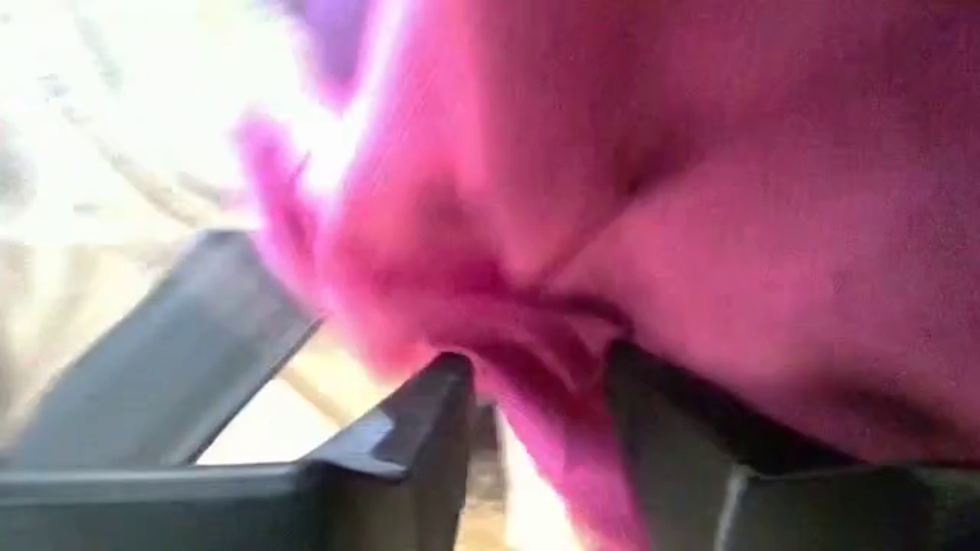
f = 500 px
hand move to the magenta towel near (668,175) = Right: 1.9 centimetres; up: 4.2 centimetres; back: 0.6 centimetres
